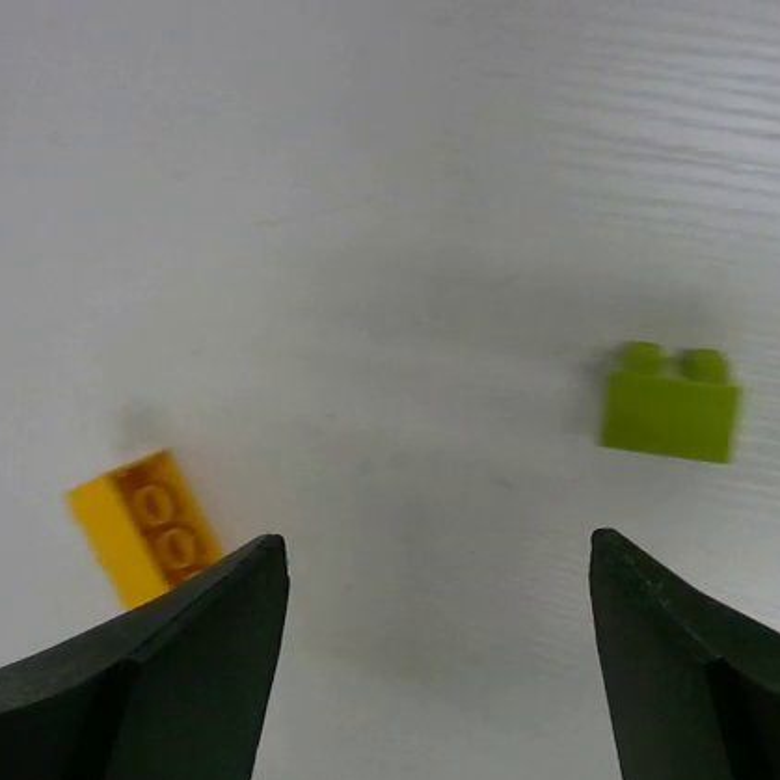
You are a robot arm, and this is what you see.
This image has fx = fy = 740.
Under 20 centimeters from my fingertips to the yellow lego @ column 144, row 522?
Yes.
